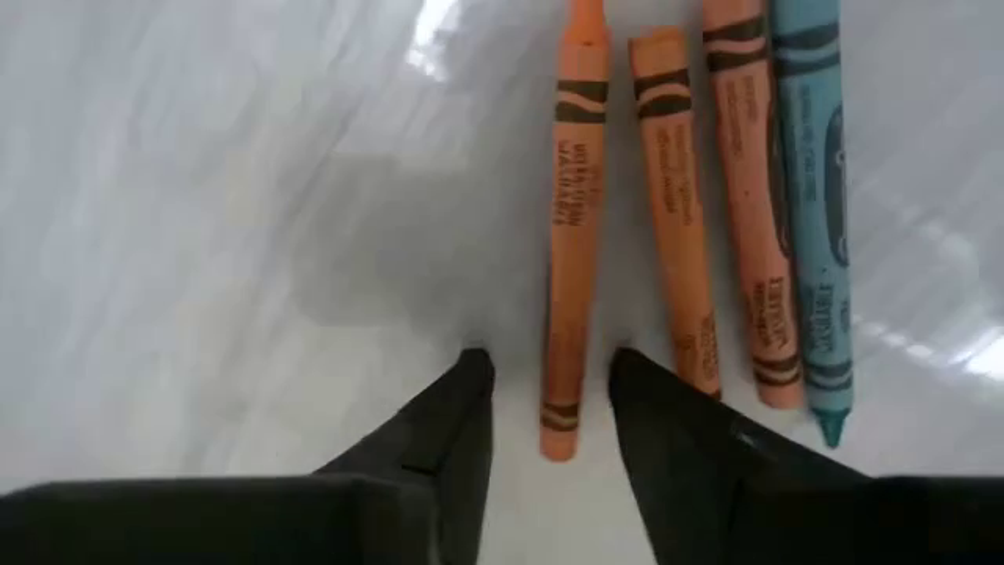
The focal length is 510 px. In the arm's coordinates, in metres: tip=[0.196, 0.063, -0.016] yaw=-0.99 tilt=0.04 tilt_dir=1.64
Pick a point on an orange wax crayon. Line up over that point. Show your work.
Orange wax crayon: pixel (573, 236)
Spot straight below the gripper: (554, 373)
Gap right in the picture ≈ 0.001 m
Gap up in the picture ≈ 0.035 m
Picture right, in the arm's axes = (cos(yaw), sin(yaw)) = (cos(-0.99), sin(-0.99)) = (0.549, -0.836)
Picture up, in the arm's axes = (-sin(yaw), cos(yaw)) = (0.836, 0.549)
Move = gap right · picture right + gap up · picture up = 0.001 · (0.549, -0.836) + 0.035 · (0.836, 0.549) = (0.030, 0.018) m
Goal = tip + move = (0.196, 0.063) + (0.030, 0.018) = (0.226, 0.081) m
Distance to move = √(0.030² + 0.018²) = 0.035 m
Lined up to begin with (within 0.02 m)? 0.035 ≥ 0.02, so no
